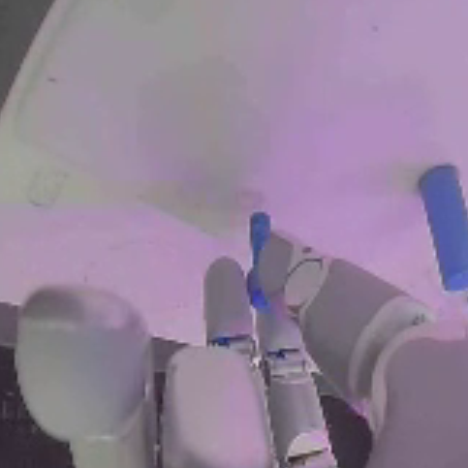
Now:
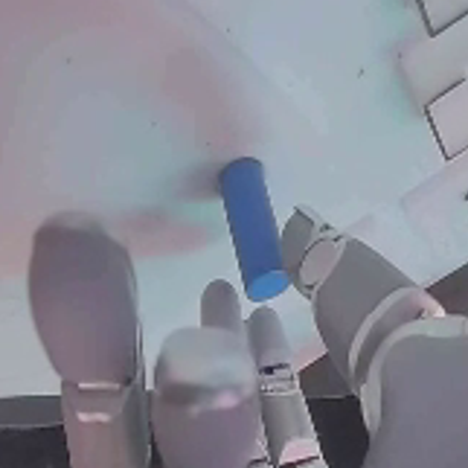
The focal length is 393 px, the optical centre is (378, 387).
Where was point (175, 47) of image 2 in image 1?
[431, 52]
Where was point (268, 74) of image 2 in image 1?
out of view
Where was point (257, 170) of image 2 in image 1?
[456, 178]
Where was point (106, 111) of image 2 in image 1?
[351, 81]
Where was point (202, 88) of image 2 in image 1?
[432, 93]
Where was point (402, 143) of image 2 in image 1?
out of view
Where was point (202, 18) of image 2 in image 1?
[460, 37]
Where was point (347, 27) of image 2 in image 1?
out of view
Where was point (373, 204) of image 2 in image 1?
out of view
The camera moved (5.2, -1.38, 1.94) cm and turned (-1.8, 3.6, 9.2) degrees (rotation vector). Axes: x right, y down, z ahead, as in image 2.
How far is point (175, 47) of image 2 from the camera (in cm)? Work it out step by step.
In image 1: (431, 52)
Lens distortion: too large to triangulate
Estimated depth ~ 8.4 cm
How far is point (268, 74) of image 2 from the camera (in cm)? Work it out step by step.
In image 1: out of view, so can't triangulate
Estimated depth ~ 10.8 cm
